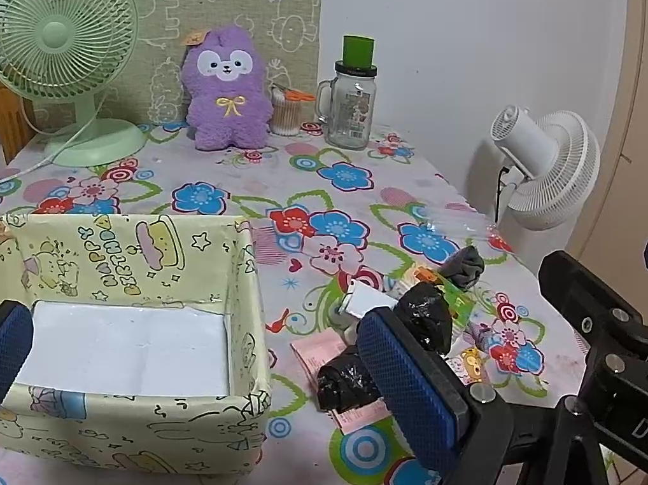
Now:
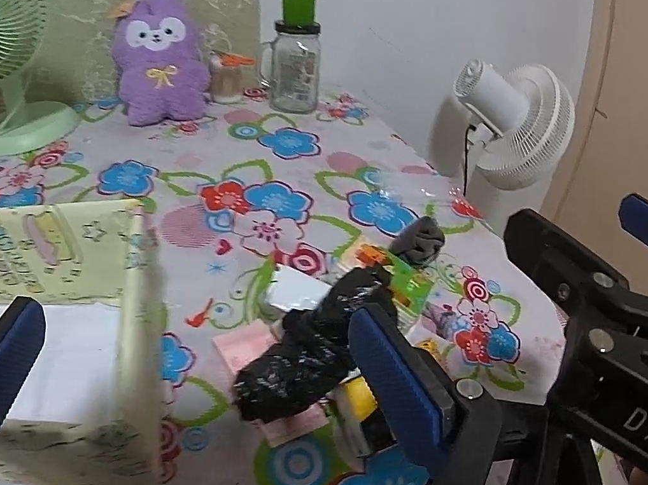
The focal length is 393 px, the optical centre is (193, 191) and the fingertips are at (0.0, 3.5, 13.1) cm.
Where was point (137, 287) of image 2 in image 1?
[256, 288]
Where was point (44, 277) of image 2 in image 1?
[145, 280]
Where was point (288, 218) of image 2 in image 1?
[348, 243]
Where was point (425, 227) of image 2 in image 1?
[469, 255]
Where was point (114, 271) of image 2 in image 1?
[212, 278]
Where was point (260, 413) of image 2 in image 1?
[338, 403]
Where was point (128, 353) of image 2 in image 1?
[258, 341]
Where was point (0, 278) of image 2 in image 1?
[100, 279]
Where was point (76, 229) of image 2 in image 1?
[185, 238]
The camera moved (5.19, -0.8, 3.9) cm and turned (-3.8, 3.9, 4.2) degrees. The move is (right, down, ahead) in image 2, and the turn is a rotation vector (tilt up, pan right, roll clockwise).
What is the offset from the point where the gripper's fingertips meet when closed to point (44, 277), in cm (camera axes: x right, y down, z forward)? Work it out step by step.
Match in image 1: (145, 280)
Lens distortion: too large to triangulate
Depth by eye ≈ 26.0 cm
Right of the camera ≈ -10.6 cm
Down from the camera ≈ 6.1 cm
Offset = (right, down, depth) - fingertips = (-10.6, 6.1, 26.0) - (0.0, 3.5, 13.1) = (-10.6, 2.6, 12.9) cm
Between the fingers? no
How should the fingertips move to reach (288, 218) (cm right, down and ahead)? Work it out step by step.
Match in image 1: (348, 243)
Lens distortion: too large to triangulate
Depth by eye ≈ 37.4 cm
Right of the camera ≈ 9.2 cm
Down from the camera ≈ 2.6 cm
Offset = (right, down, depth) - fingertips = (9.2, 2.6, 37.4) - (0.0, 3.5, 13.1) = (9.2, -0.9, 24.3) cm
Between the fingers? no
